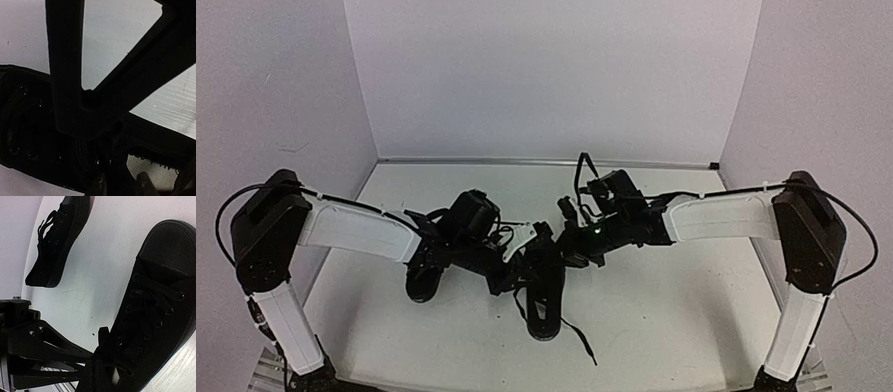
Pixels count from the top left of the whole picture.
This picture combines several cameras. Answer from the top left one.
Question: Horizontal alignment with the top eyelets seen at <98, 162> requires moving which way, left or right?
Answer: left

